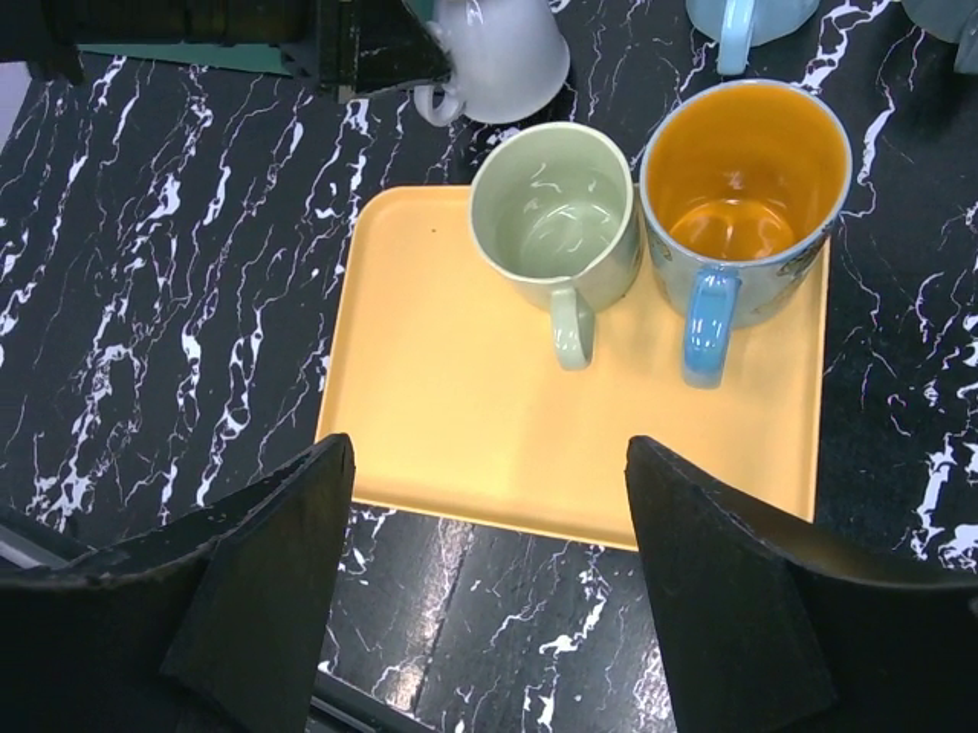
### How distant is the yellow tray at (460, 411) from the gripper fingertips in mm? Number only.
242

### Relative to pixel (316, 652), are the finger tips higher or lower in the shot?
higher

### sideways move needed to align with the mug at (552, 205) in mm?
39 to the right

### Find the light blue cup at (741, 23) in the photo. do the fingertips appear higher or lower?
lower

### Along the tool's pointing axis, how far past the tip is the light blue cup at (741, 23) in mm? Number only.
276

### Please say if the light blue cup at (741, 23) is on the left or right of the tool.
right

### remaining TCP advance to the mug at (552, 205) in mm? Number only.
242

